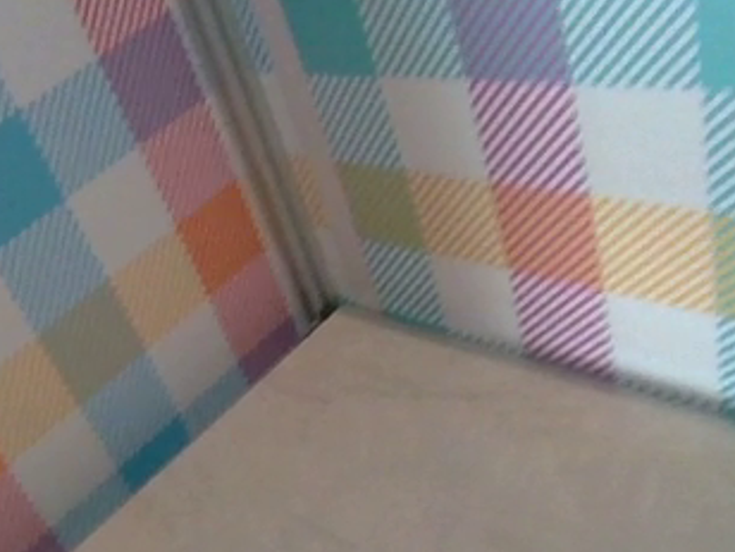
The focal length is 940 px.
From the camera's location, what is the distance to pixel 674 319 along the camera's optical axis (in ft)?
2.449

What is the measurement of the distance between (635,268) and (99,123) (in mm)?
454

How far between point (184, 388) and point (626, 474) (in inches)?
17.25

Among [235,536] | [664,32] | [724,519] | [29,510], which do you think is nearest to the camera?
[664,32]

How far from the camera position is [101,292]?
845mm

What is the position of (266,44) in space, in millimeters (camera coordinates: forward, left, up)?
(860, 93, 206)

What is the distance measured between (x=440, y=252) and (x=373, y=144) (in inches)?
4.51

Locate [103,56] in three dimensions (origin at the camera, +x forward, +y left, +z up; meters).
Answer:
(0.804, 0.227, 0.190)

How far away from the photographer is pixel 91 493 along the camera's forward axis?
877mm

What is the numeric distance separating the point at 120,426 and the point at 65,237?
20.2 cm

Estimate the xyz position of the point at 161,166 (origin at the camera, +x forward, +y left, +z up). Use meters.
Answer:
(0.869, 0.192, 0.102)

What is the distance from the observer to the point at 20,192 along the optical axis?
0.766 metres

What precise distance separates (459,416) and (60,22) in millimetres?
469

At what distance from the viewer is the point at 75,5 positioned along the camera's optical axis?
0.774 meters

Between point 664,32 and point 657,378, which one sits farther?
point 657,378

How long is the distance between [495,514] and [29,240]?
0.443 metres

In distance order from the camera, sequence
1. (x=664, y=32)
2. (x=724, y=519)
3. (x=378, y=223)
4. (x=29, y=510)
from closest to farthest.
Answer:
(x=664, y=32) < (x=724, y=519) < (x=29, y=510) < (x=378, y=223)

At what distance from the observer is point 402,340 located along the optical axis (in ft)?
3.023

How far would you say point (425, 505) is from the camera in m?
0.740

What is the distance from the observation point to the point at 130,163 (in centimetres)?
84.3

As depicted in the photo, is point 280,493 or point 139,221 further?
point 139,221

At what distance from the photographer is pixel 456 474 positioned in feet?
2.490

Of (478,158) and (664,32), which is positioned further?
(478,158)
